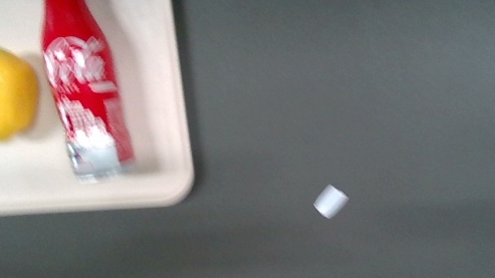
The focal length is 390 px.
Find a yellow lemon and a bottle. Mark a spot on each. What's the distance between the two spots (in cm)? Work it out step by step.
Yellow lemon: pixel (7, 78), depth ≈ 32.5 cm
Bottle: pixel (78, 58), depth ≈ 31.3 cm
Difference across the image ≈ 6.9 cm
Depth difference = 32.5 - 31.3 = 1.2 cm
Straight-line distance = sqrt(difference across the image^2 + depth difference^2) = sqrt(6.9^2 + 1.2^2) = 7.0 cm
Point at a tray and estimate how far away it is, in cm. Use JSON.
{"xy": [24, 176], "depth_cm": 37.9}
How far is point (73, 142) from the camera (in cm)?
33.3
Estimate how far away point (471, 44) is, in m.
0.35
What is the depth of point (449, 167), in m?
0.38
